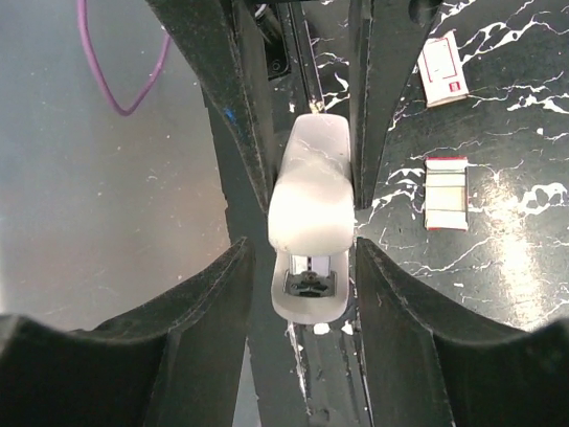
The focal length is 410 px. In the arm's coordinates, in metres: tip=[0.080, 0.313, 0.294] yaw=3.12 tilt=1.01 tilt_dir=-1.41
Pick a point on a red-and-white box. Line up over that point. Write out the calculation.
Red-and-white box: pixel (440, 70)
Where the gripper would land: (303, 247)
Error right in the picture ≈ 0.060 m
Error up in the picture ≈ 0.170 m
Picture right, in the arm's axes = (cos(yaw), sin(yaw)) = (cos(3.12), sin(3.12)) = (-1.000, 0.022)
Picture up, in the arm's axes = (-sin(yaw), cos(yaw)) = (-0.022, -1.000)
Move = error right × picture right + error up × picture up = 0.060 × (-1.000, 0.022) + 0.170 × (-0.022, -1.000) = (-0.064, -0.169) m
Goal = tip + move = (0.080, 0.313) + (-0.064, -0.169) = (0.016, 0.144) m
Distance to move = √((-0.064)² + (-0.169)²) = 0.181 m
Lined up before moving (within 0.02 m)? 0.181 ≥ 0.02, so no
